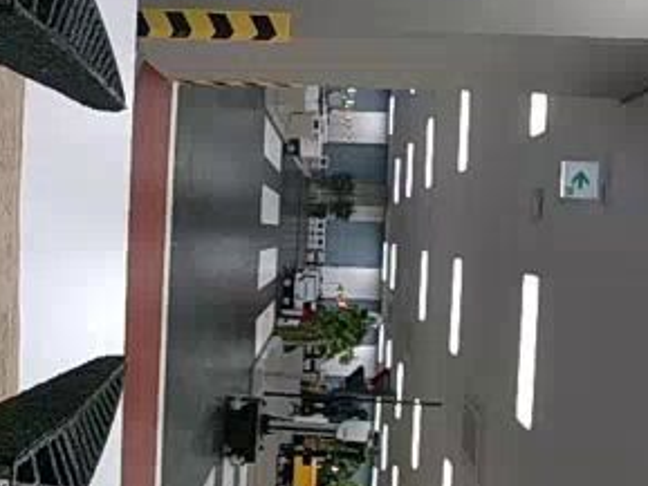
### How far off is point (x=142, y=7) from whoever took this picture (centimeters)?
about 210.0 centimeters

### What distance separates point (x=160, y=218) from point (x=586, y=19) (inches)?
about 96.1 inches

